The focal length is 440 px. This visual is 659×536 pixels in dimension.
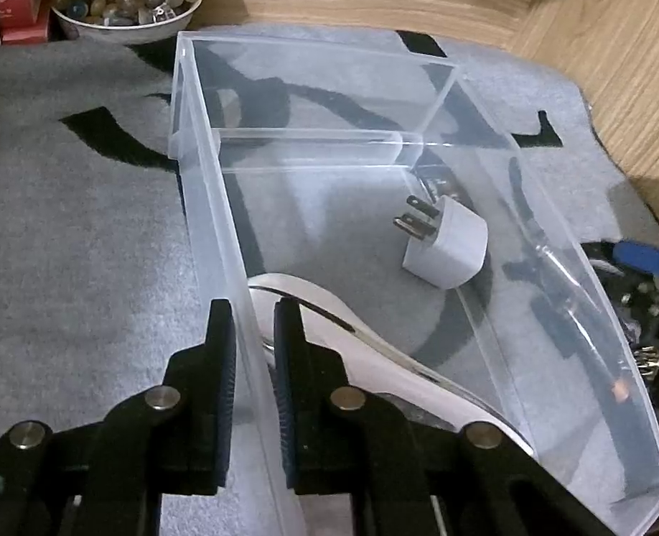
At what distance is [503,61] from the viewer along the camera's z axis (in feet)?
1.297

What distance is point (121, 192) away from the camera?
0.196 meters

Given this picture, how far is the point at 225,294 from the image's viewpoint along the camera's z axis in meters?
0.120

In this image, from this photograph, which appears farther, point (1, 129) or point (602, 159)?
point (602, 159)

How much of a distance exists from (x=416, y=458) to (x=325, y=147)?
0.674 feet

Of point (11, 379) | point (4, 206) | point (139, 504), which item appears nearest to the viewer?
point (139, 504)

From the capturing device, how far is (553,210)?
0.187 metres

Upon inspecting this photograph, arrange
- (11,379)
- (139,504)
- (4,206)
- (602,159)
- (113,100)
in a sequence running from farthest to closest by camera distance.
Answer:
(602,159) > (113,100) > (4,206) > (11,379) > (139,504)

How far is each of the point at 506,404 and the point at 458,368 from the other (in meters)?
0.036

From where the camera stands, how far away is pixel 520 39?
46.6cm

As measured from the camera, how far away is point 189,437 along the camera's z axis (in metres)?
0.074

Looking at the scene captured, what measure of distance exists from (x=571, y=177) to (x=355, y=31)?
0.234 metres

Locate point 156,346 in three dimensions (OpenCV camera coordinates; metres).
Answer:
(-0.069, 0.034, 0.168)

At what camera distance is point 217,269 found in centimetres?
12.7

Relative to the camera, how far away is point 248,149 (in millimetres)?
228

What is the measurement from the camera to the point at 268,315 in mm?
149

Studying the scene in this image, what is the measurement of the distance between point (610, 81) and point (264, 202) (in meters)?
0.407

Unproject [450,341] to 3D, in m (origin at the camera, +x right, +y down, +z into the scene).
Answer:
(0.063, 0.039, 0.221)

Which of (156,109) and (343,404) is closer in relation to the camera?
(343,404)

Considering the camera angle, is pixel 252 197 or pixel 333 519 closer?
pixel 333 519

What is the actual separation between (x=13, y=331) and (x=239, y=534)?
0.399ft

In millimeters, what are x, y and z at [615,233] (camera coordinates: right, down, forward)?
(258, -20, 333)

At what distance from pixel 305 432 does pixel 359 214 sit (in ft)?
0.578
